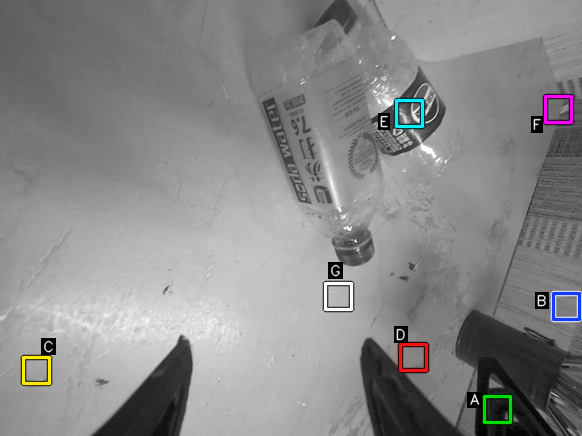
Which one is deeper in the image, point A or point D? Point D.
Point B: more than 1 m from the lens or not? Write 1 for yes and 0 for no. 0
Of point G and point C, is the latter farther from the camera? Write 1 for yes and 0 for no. 0
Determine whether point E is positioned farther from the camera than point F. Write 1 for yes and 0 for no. 0
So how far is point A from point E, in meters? 0.229 m.
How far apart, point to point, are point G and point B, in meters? 0.544 m.
